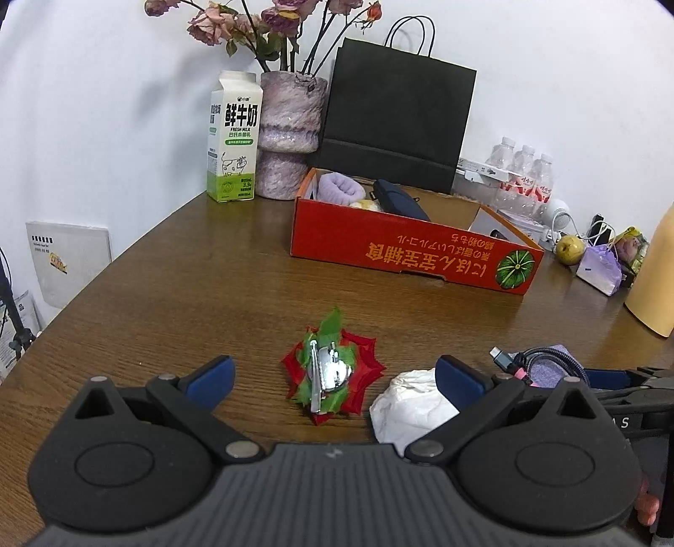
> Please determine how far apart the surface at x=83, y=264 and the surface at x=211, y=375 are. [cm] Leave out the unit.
97
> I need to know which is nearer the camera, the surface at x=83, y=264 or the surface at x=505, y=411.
surface at x=505, y=411
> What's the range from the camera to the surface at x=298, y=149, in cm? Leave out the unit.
52
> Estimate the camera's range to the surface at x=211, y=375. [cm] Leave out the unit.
11
